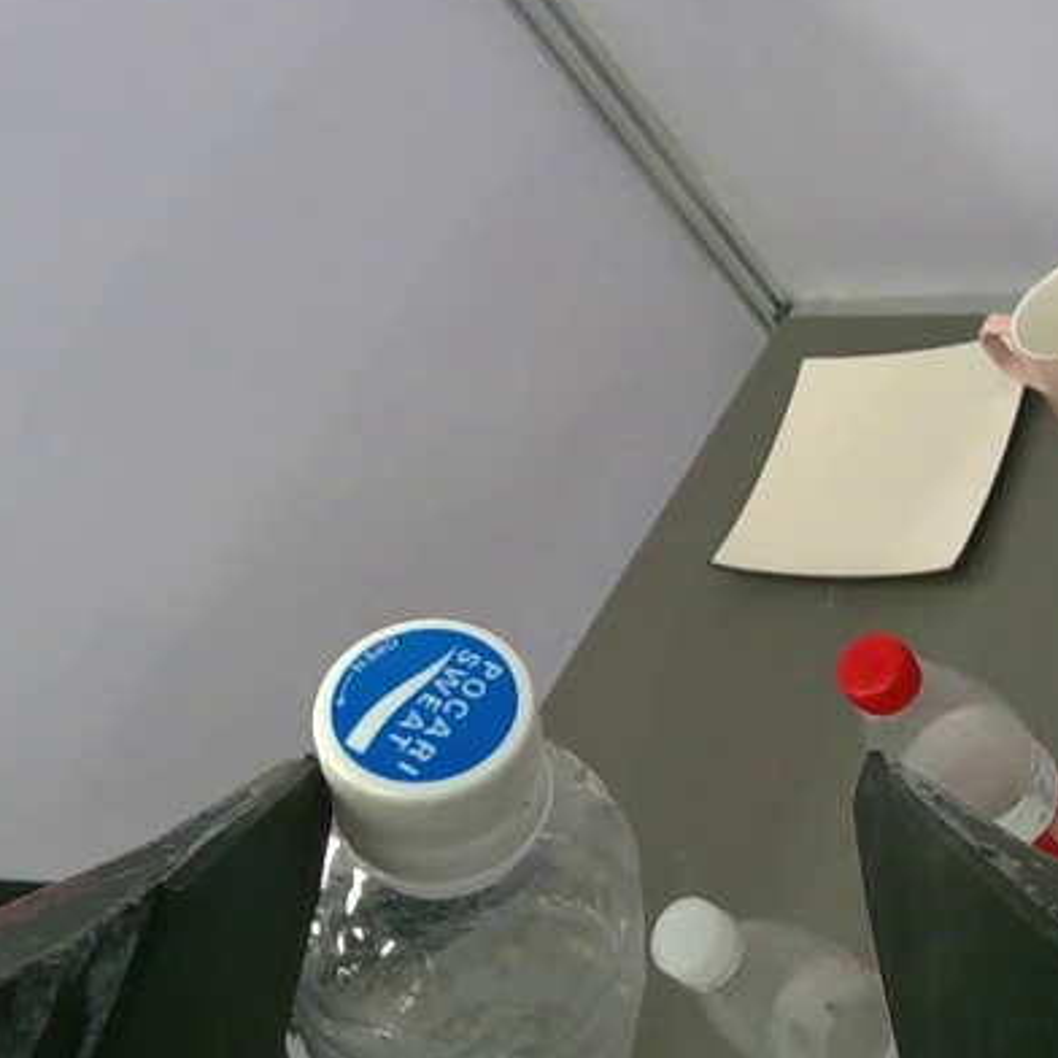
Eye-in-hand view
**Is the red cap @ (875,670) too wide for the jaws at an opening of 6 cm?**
No

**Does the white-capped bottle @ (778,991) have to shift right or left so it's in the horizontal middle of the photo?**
left

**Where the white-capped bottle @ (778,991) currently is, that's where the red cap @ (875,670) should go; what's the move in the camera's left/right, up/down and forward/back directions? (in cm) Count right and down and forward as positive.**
[-3.7, 13.3, 1.0]

